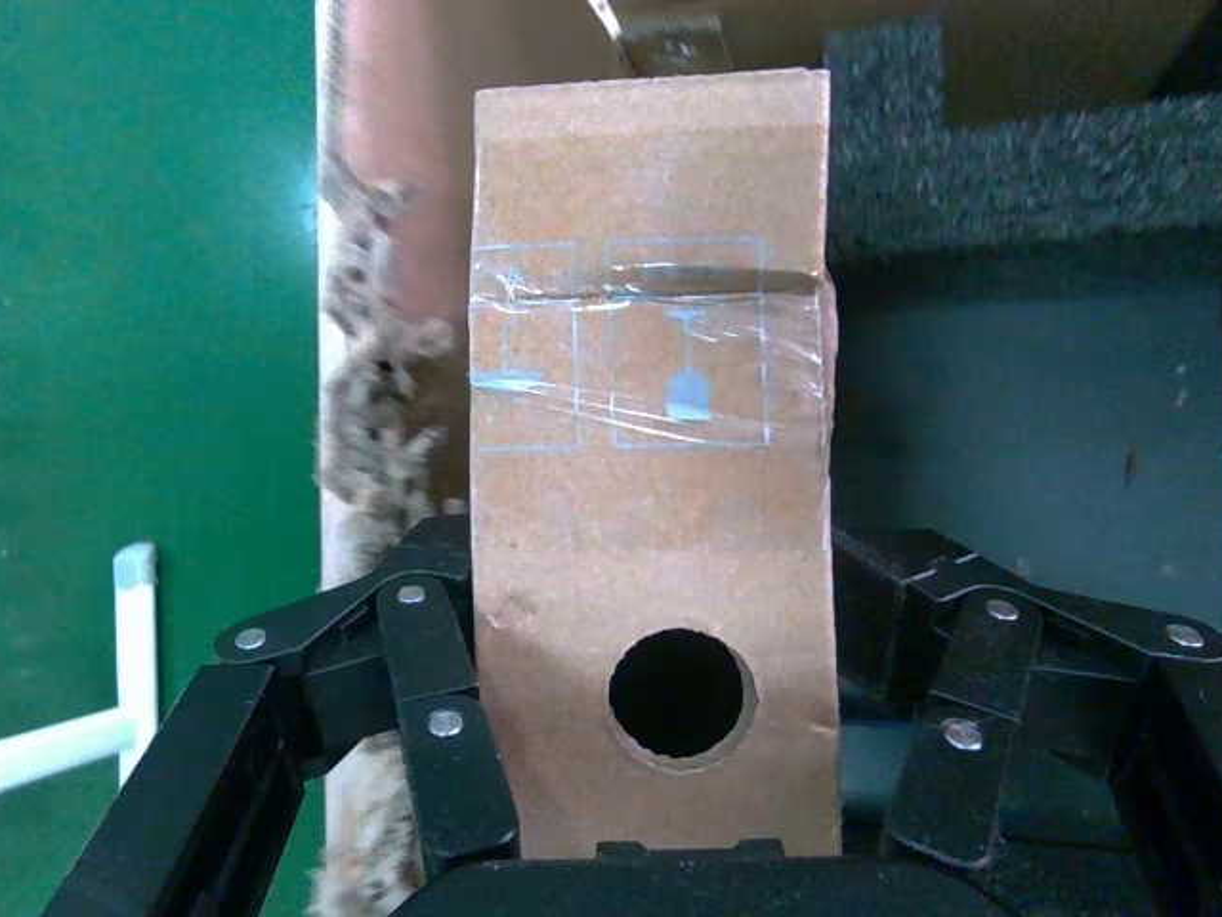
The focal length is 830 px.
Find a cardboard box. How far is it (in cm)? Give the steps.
Position in the image: (650, 304)
Edges: (473, 467), (828, 461)
Size in pixels = sqrt((828 - 473)**2 + (467 - 461)**2) = 355 px
Real size ~ 5.3 cm
Depth = focal length * real size / size in pixels = 830 * 5.3 / 355 = 12.4 cm
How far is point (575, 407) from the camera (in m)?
0.126
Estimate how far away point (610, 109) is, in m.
0.127
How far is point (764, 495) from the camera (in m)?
0.123
